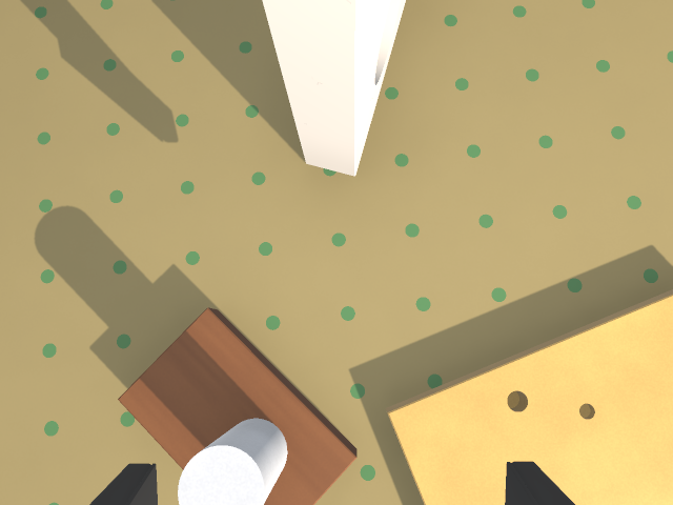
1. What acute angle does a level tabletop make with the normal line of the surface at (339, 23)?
About 0 degrees.
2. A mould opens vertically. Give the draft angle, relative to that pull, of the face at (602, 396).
About 90 degrees.
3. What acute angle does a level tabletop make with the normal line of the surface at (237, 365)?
About 90 degrees.
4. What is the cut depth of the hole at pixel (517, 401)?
About 10 millimeters.
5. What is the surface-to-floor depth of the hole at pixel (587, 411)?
About 4 millimeters.
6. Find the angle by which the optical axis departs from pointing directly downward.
About 10 degrees.
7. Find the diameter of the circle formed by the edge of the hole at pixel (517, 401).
About 8 millimeters.
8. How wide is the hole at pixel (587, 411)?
About 6 millimeters.
